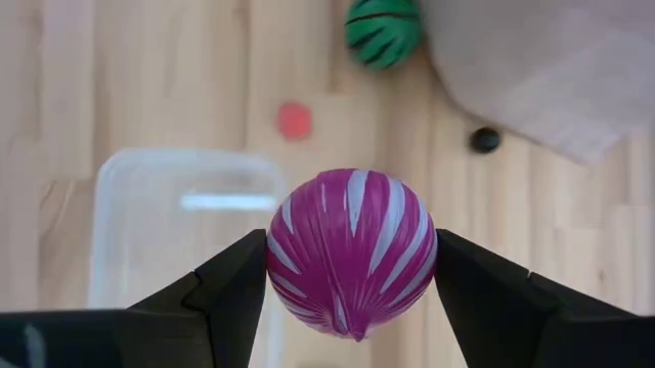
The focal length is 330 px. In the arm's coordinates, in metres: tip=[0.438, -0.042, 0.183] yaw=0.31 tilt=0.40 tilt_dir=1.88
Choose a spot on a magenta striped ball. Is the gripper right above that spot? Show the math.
Magenta striped ball: pixel (351, 260)
Going straight down, the gripper lands at: (359, 243)
Gap right in the picture ≈ -0.004 m
Gap up in the picture ≈ -0.002 m
Picture right, in the arm's axes = (cos(yaw), sin(yaw)) = (cos(0.31), sin(0.31)) = (0.952, 0.305)
Picture up, in the arm's axes = (-sin(yaw), cos(yaw)) = (-0.305, 0.952)
Move = gap right × picture right + gap up × picture up = -0.004 × (0.952, 0.305) + (-0.002) × (-0.305, 0.952) = (-0.003, -0.003) m
Target = tip + move = (0.438, -0.042) + (-0.003, -0.003) = (0.435, -0.045) m
Distance to move = √((-0.003)² + (-0.003)²) = 0.004 m
Lined up (within 0.02 m)? 0.004 < 0.02, so yes
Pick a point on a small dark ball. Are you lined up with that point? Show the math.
Small dark ball: pixel (485, 137)
Going straight down, the gripper lands at: (359, 243)
Gap right in the picture ≈ 0.126 m
Gap up in the picture ≈ 0.068 m
Picture right, in the arm's axes = (cos(yaw), sin(yaw)) = (cos(0.31), sin(0.31)) = (0.952, 0.305)
Picture up, in the arm's axes = (-sin(yaw), cos(yaw)) = (-0.305, 0.952)
Move = gap right × picture right + gap up × picture up = 0.126 × (0.952, 0.305) + 0.068 × (-0.305, 0.952) = (0.099, 0.103) m
Target = tip + move = (0.438, -0.042) + (0.099, 0.103) = (0.537, 0.061) m
Distance to move = √(0.099² + 0.103²) = 0.143 m
Lined up (within 0.02 m)? 0.143 ≥ 0.02, so no
